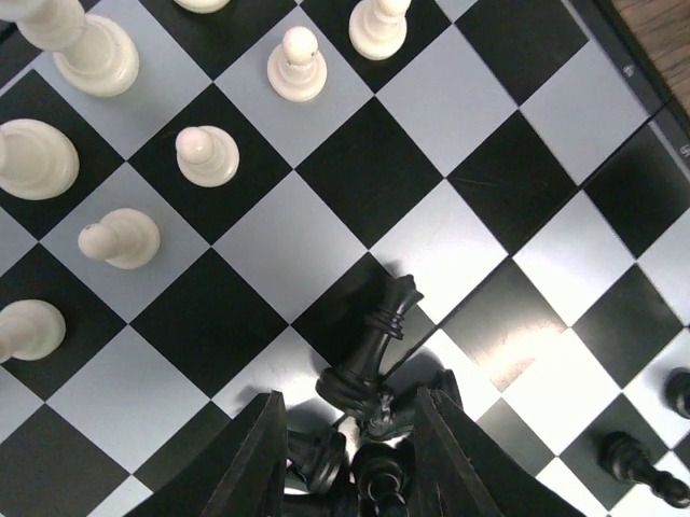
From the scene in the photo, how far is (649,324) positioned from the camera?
0.14 meters

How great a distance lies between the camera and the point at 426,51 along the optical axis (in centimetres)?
12.1

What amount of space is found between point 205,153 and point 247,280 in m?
0.04

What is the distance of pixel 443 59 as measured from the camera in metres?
0.12

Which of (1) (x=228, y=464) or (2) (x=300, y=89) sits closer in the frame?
(1) (x=228, y=464)

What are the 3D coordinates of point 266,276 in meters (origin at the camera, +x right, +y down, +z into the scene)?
(-0.024, 0.004, 0.121)

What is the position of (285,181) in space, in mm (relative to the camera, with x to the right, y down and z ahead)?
(-18, -23, 119)

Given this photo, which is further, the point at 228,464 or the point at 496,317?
the point at 496,317

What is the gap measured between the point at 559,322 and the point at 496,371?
26 millimetres

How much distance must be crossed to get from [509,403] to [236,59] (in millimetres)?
132

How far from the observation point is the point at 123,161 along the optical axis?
11.2 cm

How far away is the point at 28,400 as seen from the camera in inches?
4.52

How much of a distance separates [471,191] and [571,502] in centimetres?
11.3

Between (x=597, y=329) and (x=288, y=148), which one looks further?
(x=597, y=329)

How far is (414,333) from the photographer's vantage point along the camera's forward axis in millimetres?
129

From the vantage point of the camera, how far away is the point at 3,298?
4.38 inches

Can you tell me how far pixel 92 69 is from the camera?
0.10 metres
